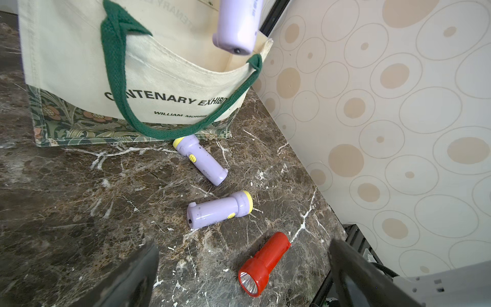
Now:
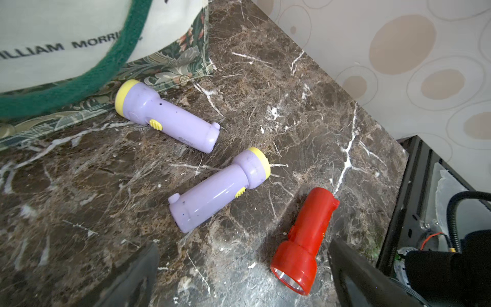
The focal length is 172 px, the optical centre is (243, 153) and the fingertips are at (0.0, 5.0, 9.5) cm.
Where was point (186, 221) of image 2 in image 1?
[197, 219]
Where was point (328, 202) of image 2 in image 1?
[285, 242]
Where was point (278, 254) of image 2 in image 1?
[245, 264]
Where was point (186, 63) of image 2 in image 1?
[216, 128]
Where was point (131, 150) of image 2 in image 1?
[171, 168]
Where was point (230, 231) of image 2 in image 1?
[217, 241]
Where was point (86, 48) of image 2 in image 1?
[189, 117]
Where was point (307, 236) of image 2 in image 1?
[266, 258]
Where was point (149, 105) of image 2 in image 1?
[193, 146]
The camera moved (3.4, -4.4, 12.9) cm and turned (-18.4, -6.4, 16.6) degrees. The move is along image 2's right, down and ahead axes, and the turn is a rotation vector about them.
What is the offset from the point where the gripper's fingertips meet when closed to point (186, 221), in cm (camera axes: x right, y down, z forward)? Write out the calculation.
Same point in image 1: (197, 219)
Lens distortion: small
With the camera's turn undone = (197, 219) rotated by (18.4, 6.4, -16.6) degrees = (231, 167)
Shift in y = 167 - 221 = -54 px
Pixels from centre = 167 - 153 = 14 px
Depth = (focal length * move down - pixels from centre * move ahead) / shift = (172 * (-4.4) - 14 * 12.9) / (-54) = (-756.8 - 180.6) / (-54) = -937.4 / (-54) = 17.4 cm
Right of the camera: about -5.8 cm
Down from the camera: about 6.4 cm
Offset = (right, down, depth) - fingertips = (-5.8, 6.4, 17.4) - (0.0, 5.0, 9.5) = (-5.8, 1.4, 7.9) cm
Would the fingertips close on that exact spot? no
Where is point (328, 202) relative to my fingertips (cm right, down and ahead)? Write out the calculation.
Same point in image 1: (285, 242)
Lens distortion: small, but non-square pixels can throw off triangulation
Depth by eye: about 22.8 cm
Right of the camera: about 11.4 cm
Down from the camera: about 6.1 cm
Offset = (right, down, depth) - fingertips = (11.4, 6.1, 22.8) - (0.0, 5.0, 9.5) = (11.4, 1.1, 13.3) cm
Would the fingertips close on that exact spot? no
